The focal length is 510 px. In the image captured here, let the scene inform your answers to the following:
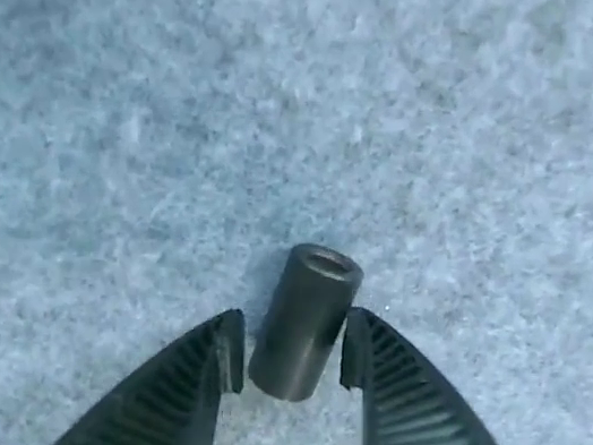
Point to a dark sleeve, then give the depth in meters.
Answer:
(304, 321), 0.114 meters

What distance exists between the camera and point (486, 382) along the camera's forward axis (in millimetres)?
140

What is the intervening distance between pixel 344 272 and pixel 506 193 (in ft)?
0.155

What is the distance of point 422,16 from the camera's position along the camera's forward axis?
0.114 meters

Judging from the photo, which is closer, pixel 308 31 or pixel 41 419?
pixel 308 31

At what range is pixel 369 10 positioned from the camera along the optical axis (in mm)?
114

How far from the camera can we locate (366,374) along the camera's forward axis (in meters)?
0.101

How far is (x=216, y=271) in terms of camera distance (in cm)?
13.2

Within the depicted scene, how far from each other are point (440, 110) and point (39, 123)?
9.4 centimetres

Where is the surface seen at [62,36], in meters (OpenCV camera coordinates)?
(-0.052, -0.041, 0.116)

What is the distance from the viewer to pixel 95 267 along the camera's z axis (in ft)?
0.430

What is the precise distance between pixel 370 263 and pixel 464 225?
0.083ft

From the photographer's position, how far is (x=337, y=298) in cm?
11.2

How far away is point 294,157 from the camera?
4.86 inches

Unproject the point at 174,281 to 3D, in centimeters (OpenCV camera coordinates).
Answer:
(-3.1, 1.5, 13.2)
